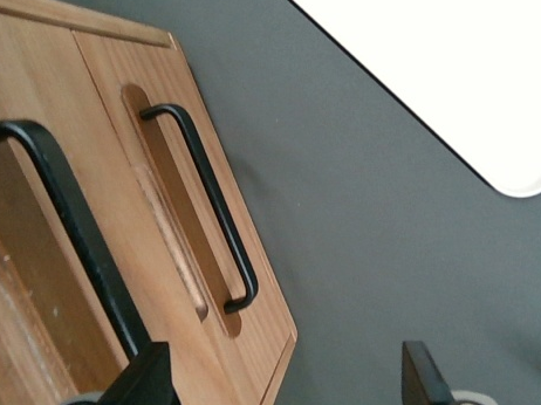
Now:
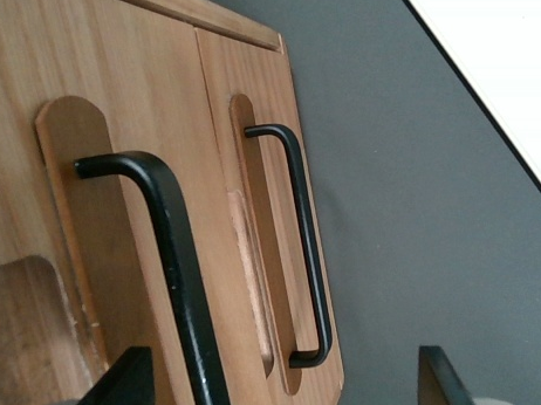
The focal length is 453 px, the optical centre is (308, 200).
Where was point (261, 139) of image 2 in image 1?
[160, 121]
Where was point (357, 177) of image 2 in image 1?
[266, 146]
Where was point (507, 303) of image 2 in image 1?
[418, 229]
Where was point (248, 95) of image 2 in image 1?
[141, 85]
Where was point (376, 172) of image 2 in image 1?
[281, 138]
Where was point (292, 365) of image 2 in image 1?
[227, 311]
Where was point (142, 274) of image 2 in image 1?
[47, 223]
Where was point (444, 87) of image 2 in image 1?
[321, 50]
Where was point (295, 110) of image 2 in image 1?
[198, 97]
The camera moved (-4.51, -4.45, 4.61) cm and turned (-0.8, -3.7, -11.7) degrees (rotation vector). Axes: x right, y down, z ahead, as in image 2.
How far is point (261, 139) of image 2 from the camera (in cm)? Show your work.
Same point in image 1: (160, 121)
Lens distortion: small
Without the rotation = (160, 121) rotated by (0.8, 3.7, 11.7) degrees = (210, 91)
Parallax in x = 210 - 261 = -51 px
Pixels from centre = 210 - 308 = -98 px
Depth = (focal length * move right - pixels from centre * move ahead) / parallax = (453 * (-4.51) - (-98) * 4.61) / (-51) = (-2043.03 - (-451.78)) / (-51) = -1591.25 / (-51) = 31.2 cm
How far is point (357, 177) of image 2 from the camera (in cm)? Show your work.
Same point in image 1: (266, 146)
Lens distortion: small
Without the rotation = (266, 146) rotated by (0.8, 3.7, 11.7) degrees = (308, 135)
Parallax in x = 308 - 357 = -49 px
Pixels from centre = 308 - 308 = 0 px
Depth = (focal length * move right - pixels from centre * move ahead) / parallax = (453 * (-4.51) - 0 * 4.61) / (-49) = (-2043.03 - 0) / (-49) = -2043.03 / (-49) = 41.7 cm
